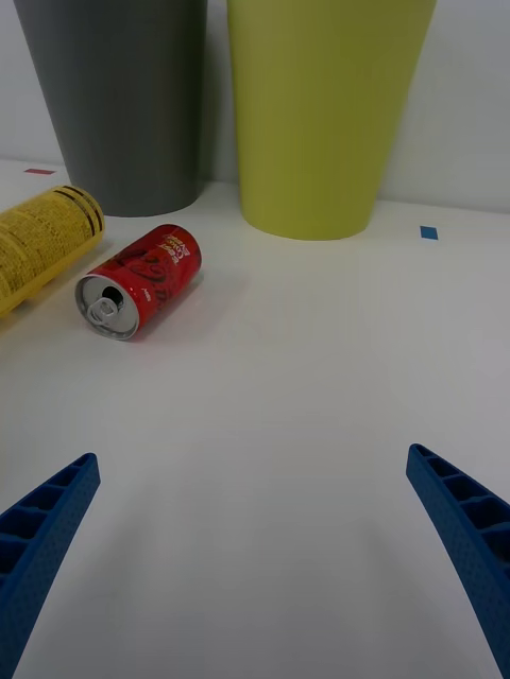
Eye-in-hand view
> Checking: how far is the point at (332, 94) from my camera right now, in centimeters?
Maybe 36.2 cm.
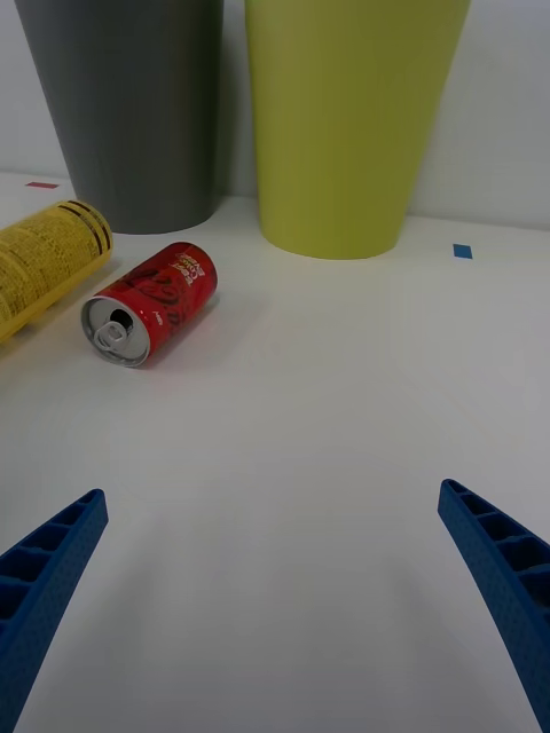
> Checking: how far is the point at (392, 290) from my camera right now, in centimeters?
Maybe 41.5 cm.
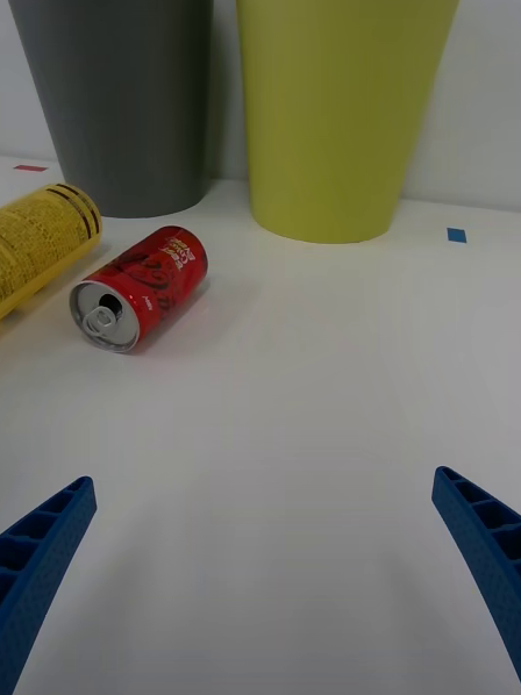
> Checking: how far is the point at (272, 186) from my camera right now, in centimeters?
Maybe 45.1 cm.
